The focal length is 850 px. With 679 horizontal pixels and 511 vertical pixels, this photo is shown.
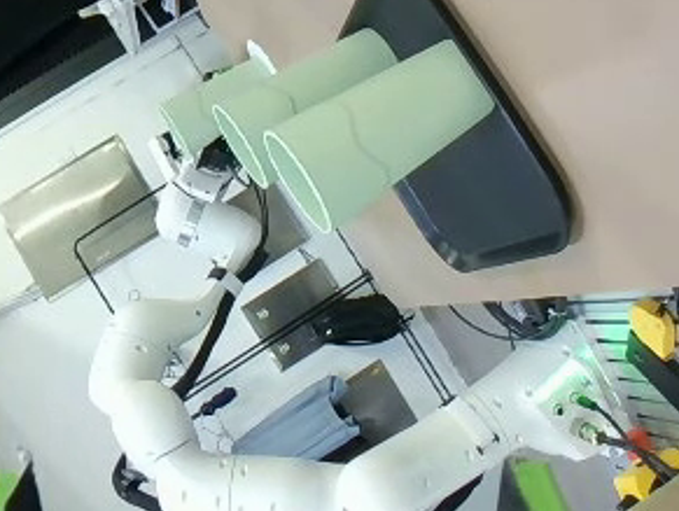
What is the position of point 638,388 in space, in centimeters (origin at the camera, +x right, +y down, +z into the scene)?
(38.0, 16.7, 102.1)

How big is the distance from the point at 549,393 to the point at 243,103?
623 millimetres

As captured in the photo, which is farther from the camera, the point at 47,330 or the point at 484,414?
the point at 47,330

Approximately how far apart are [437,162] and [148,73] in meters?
4.157

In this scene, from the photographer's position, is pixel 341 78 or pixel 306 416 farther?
pixel 306 416

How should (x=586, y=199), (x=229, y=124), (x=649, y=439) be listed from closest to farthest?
1. (x=586, y=199)
2. (x=229, y=124)
3. (x=649, y=439)

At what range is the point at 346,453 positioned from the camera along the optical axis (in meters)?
4.320

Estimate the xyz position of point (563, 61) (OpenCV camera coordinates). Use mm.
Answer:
(142, -120, 510)

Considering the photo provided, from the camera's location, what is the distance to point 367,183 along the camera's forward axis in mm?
581

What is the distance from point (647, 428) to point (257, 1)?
0.742 meters

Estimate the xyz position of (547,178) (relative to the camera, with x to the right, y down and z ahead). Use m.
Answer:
(0.150, -0.055, 0.597)

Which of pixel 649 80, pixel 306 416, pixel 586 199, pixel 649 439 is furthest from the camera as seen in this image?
pixel 306 416

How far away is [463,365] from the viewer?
4395 millimetres

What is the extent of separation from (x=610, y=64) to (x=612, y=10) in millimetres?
40

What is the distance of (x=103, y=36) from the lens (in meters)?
4.586

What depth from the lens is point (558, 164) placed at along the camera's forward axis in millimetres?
595

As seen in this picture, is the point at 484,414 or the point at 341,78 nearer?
the point at 341,78

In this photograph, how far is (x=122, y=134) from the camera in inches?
180.02

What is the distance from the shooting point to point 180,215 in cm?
137.4

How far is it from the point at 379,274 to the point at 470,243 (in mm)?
436

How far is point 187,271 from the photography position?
4.478 meters

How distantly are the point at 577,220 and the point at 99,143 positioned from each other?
13.940 ft

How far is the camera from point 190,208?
4.479 feet
